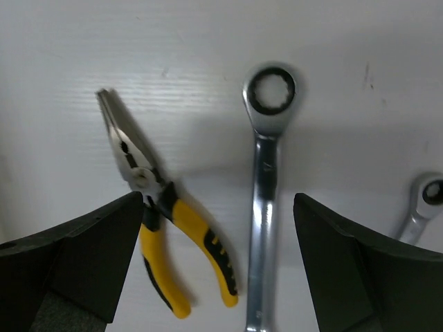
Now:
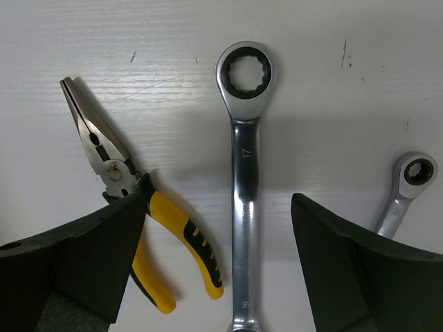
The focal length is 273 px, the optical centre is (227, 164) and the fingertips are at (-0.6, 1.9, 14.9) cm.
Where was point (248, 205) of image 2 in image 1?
[267, 216]
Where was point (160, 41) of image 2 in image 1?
[191, 58]
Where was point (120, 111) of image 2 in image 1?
[149, 122]
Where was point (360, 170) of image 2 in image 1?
[378, 188]
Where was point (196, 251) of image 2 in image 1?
[215, 259]
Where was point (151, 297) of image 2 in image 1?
[168, 301]
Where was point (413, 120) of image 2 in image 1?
[432, 142]
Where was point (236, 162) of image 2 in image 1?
[257, 175]
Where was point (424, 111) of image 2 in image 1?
out of view
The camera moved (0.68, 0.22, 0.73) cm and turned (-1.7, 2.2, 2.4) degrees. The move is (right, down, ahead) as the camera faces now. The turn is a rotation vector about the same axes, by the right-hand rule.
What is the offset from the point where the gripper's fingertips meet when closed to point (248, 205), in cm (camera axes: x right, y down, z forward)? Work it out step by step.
Same point in image 1: (267, 216)
Lens distortion: small
With the camera's turn undone = (267, 216) rotated by (1.7, -2.2, -2.4) degrees = (258, 206)
Shift in x = 258 - 248 = 10 px
Pixels from centre = 258 - 227 = 31 px
Depth = (focal length · move right - pixels from centre · move ahead) / shift = (273 · 0.68 - 31 · 0.73) / 10 = (185.64 - 22.63) / 10 = 163.01 / 10 = 16.3 cm
Right of the camera = (x - centre x) · depth / focal length = (248 - 227) · 16.3 / 273 = 1.3 cm
Down from the camera = (y - centre y) · depth / focal length = (205 - 164) · 16.3 / 273 = 2.4 cm
Offset = (right, down, depth) - fingertips = (1.3, 2.4, 16.3) - (-0.6, 1.9, 14.9) = (1.9, 0.5, 1.4) cm
Between the fingers? maybe
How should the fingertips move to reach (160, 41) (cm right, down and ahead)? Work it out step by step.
Same point in image 1: (191, 58)
Lens distortion: small
With the camera's turn undone = (191, 58) rotated by (1.7, -2.2, -2.4) degrees = (175, 50)
Shift in x = 175 - 160 = 15 px
Pixels from centre = 175 - 227 = -52 px
Depth = (focal length · move right - pixels from centre · move ahead) / shift = (273 · 0.68 - (-52) · 0.73) / 15 = (185.64 - (-37.96)) / 15 = 223.6 / 15 = 14.9 cm
Right of the camera = (x - centre x) · depth / focal length = (160 - 227) · 14.9 / 273 = -3.7 cm
Down from the camera = (y - centre y) · depth / focal length = (41 - 164) · 14.9 / 273 = -6.7 cm
Offset = (right, down, depth) - fingertips = (-3.7, -6.7, 14.9) - (-0.6, 1.9, 14.9) = (-3.1, -8.6, 0.0) cm
Between the fingers? no
